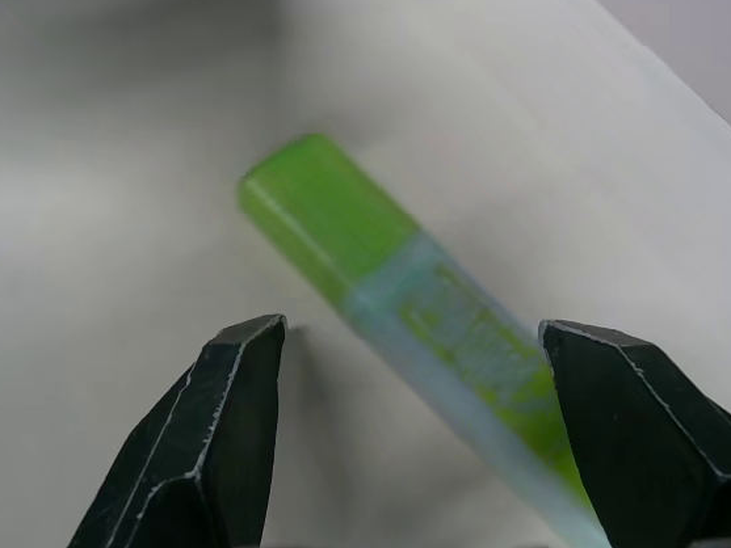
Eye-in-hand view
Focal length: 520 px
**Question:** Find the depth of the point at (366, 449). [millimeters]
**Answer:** about 100 mm

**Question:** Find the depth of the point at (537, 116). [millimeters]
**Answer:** about 154 mm

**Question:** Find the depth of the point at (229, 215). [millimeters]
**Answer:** about 117 mm

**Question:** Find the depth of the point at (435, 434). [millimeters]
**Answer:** about 104 mm

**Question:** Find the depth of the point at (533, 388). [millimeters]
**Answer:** about 102 mm

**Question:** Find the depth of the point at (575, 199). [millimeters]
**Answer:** about 142 mm

